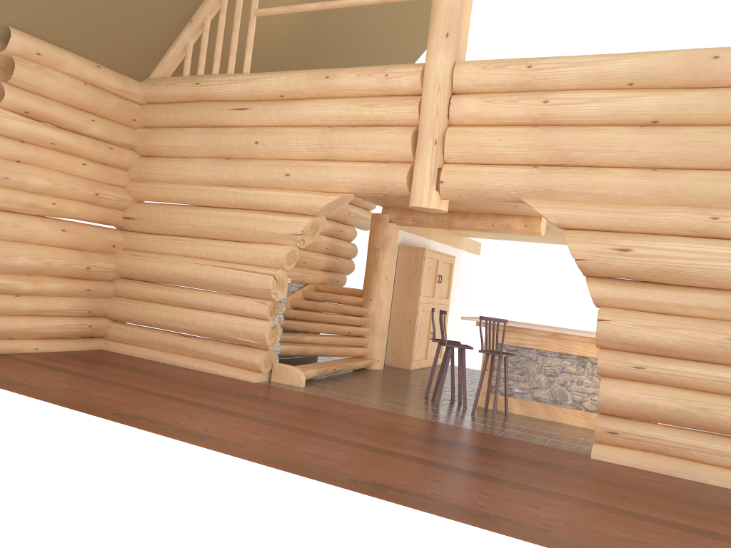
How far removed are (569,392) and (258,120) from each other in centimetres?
589

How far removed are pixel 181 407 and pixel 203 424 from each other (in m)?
0.73

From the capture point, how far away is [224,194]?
9430 mm

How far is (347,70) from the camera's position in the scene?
8670mm

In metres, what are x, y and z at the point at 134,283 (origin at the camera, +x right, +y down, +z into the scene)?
(-3.70, 0.15, 10.14)

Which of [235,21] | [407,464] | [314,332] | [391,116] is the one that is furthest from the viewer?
[314,332]

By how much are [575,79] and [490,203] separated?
286 cm

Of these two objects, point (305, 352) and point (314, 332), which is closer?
point (305, 352)

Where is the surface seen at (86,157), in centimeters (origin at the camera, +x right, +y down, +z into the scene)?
(-421, -176, 955)

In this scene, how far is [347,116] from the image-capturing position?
862 centimetres

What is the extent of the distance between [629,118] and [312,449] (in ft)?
16.2

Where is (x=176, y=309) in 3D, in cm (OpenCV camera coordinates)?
(-290, 54, 971)

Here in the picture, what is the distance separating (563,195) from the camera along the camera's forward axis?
23.7 ft

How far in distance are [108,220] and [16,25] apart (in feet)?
9.95

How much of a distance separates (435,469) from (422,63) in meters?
5.17

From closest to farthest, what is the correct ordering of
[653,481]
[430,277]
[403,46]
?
1. [653,481]
2. [430,277]
3. [403,46]

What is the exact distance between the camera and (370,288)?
11832 mm

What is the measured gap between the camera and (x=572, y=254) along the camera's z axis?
703cm

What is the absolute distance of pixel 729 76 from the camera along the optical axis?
21.7 ft

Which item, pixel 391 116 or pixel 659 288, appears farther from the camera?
pixel 391 116

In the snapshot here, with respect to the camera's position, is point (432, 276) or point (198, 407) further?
point (432, 276)

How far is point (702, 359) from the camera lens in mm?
6520

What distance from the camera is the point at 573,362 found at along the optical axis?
8.67m
